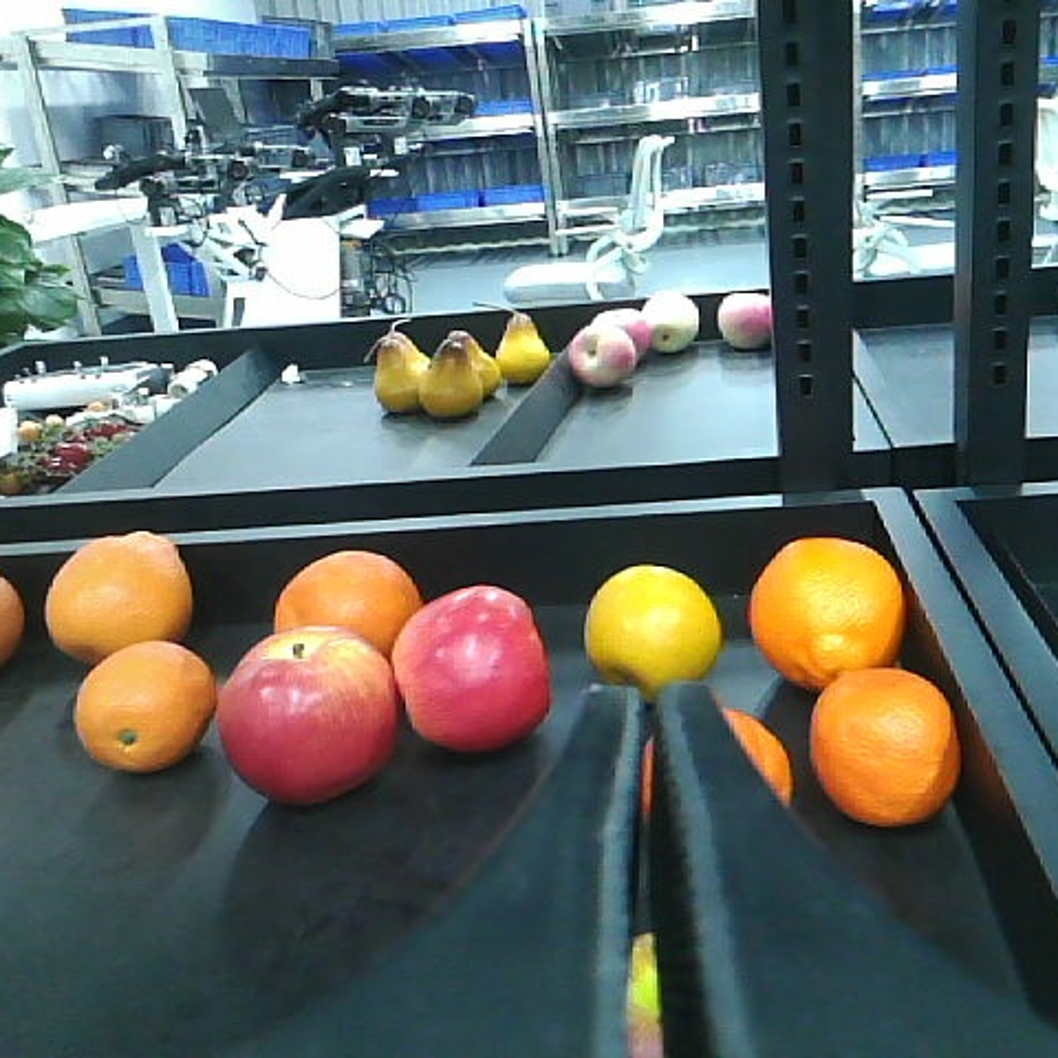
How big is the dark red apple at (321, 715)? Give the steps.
Actual span ≈ 9.3 cm
Opposite edges: (217, 715), (397, 715)
Apparent span = 397 − 217 = 180 px
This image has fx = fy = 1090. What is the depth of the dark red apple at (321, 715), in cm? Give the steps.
Distance from the camera = focal length × actual span ÷ apparent span = 1090 × 9.3 ÷ 180 = 56.3 cm
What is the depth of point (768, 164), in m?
0.737
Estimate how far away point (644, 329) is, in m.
1.452
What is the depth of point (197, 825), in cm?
59.8
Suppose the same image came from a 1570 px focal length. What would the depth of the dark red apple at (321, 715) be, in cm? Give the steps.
Distance from the camera = focal length × actual span ÷ apparent span = 1570 × 9.3 ÷ 180 = 81.1 cm
